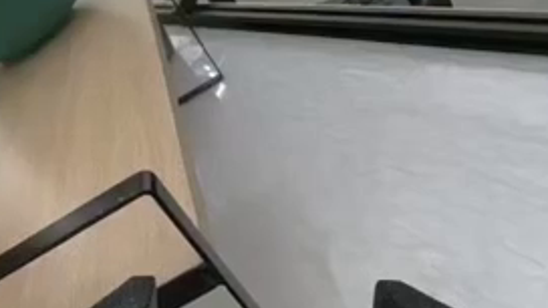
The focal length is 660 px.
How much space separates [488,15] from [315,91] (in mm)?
151

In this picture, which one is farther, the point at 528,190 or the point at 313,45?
the point at 313,45

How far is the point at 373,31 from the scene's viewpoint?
1.945ft

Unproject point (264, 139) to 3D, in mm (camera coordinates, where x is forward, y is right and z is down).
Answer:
(565, -9, -11)

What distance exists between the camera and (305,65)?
2.061 ft

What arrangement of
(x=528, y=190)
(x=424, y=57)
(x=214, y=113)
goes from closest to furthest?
(x=528, y=190) < (x=424, y=57) < (x=214, y=113)

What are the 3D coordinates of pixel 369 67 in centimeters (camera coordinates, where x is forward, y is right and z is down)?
(56.7, 7.9, -7.2)

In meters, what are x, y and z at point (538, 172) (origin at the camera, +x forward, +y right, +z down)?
(0.391, 0.151, 0.011)

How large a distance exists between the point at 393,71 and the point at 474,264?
224 millimetres

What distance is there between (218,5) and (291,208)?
14.60 inches

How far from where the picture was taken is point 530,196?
1.248ft

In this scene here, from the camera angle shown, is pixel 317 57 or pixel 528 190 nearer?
pixel 528 190

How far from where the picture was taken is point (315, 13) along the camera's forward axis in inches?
26.04

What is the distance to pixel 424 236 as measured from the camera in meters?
0.40

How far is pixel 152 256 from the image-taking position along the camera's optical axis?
19.4 cm

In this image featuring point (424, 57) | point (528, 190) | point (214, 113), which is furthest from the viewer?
point (214, 113)

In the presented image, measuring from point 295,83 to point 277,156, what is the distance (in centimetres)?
10.0

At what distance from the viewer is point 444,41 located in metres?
0.54

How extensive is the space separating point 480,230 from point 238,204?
0.649ft

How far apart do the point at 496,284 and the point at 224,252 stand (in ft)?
0.66

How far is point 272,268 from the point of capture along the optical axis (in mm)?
439

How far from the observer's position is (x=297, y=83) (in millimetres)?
608
